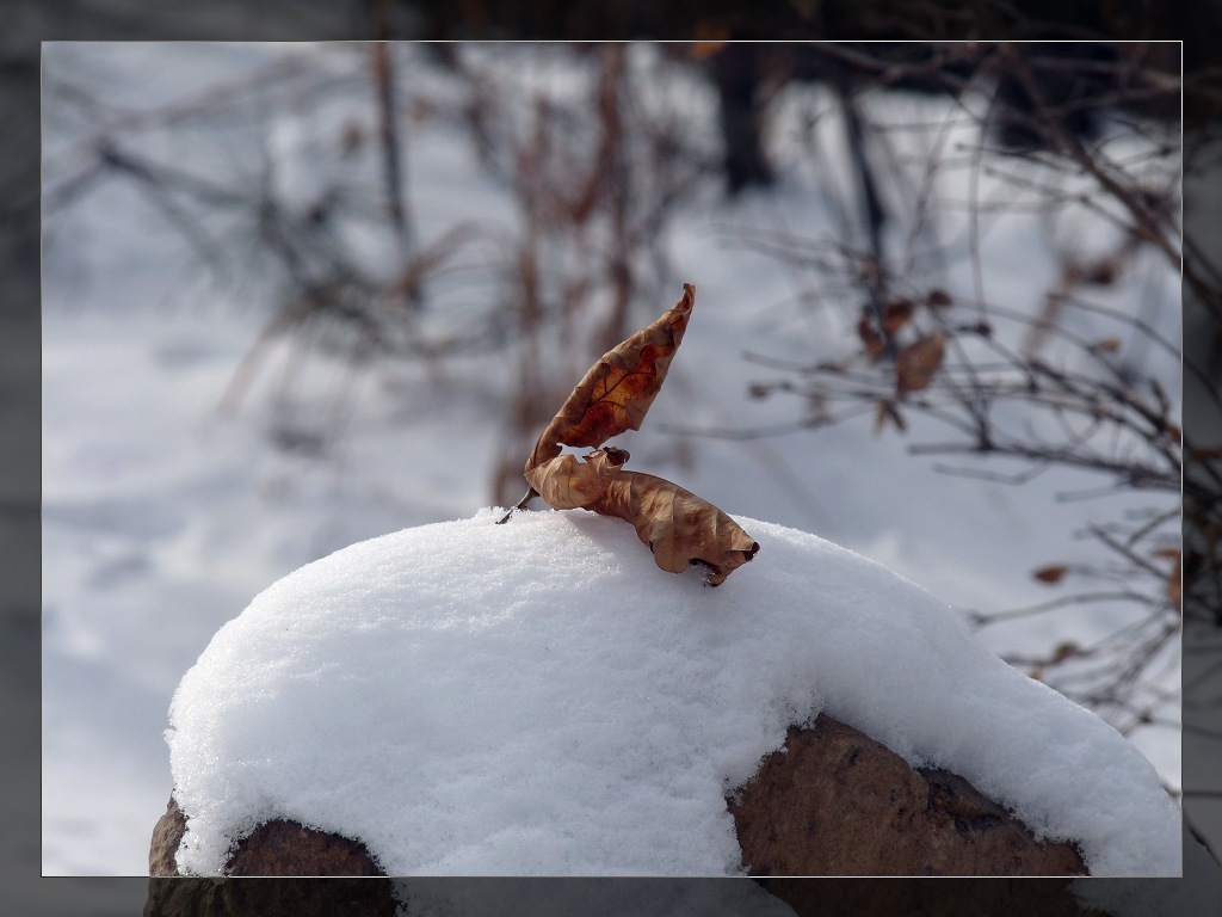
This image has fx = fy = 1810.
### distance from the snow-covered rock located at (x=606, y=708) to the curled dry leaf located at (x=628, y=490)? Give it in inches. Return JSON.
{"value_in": 2.9}

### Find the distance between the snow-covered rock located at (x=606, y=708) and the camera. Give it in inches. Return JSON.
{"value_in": 22.3}

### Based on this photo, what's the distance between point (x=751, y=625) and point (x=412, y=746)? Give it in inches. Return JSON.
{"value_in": 4.6}

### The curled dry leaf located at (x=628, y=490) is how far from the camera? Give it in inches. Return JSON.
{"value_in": 23.4}

